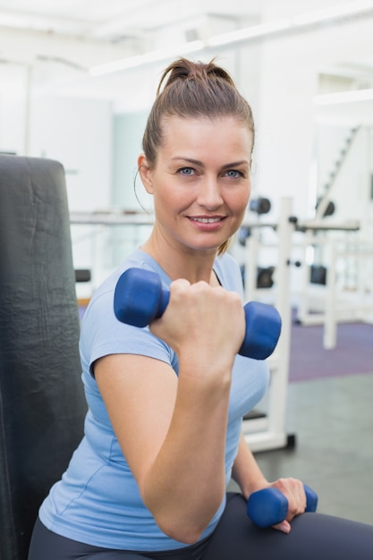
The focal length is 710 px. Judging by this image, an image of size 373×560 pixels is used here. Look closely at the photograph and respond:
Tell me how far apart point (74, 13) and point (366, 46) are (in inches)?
147

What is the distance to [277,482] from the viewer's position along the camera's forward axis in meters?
1.19

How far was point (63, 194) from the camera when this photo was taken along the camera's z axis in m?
1.18

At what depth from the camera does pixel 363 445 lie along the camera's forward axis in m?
3.26

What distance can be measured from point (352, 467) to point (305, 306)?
3.76 metres

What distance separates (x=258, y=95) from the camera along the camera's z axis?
25.3 ft

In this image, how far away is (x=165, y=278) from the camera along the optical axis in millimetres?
1029

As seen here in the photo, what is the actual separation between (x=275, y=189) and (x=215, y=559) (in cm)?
661

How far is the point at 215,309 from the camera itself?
65 centimetres

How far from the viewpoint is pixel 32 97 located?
9.09m

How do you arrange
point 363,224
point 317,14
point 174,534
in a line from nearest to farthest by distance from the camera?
point 174,534
point 317,14
point 363,224

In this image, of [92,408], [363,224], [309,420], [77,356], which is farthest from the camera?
[363,224]

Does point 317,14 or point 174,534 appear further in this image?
point 317,14

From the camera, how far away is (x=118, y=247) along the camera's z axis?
29.7ft

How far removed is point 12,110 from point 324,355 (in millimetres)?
5498

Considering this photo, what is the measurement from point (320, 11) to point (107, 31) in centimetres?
416

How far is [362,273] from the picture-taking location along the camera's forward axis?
6.88 metres

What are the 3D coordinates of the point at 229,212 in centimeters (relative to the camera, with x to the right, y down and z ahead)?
(6, -9, 98)

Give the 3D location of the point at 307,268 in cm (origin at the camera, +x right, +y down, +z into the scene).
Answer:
(115, -11, 678)

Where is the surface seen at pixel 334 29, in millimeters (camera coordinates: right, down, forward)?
(1380, -2338, 6676)

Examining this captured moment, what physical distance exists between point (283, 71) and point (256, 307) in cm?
711

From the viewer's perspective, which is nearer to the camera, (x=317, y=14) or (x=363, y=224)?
(x=317, y=14)

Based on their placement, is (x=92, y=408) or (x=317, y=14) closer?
(x=92, y=408)
